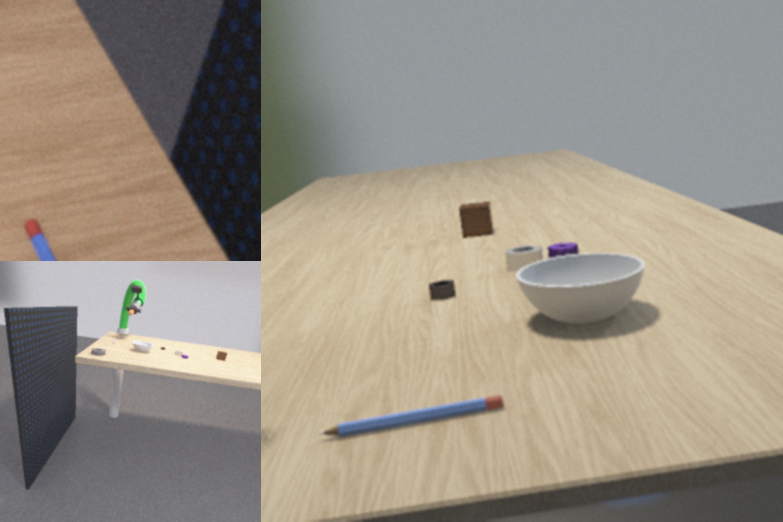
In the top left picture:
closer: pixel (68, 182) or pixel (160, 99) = pixel (68, 182)
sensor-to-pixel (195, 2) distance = 2033 mm
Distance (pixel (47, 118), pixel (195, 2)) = 1683 mm
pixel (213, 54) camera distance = 829 mm
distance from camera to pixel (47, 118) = 411 mm
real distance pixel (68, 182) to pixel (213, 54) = 490 mm
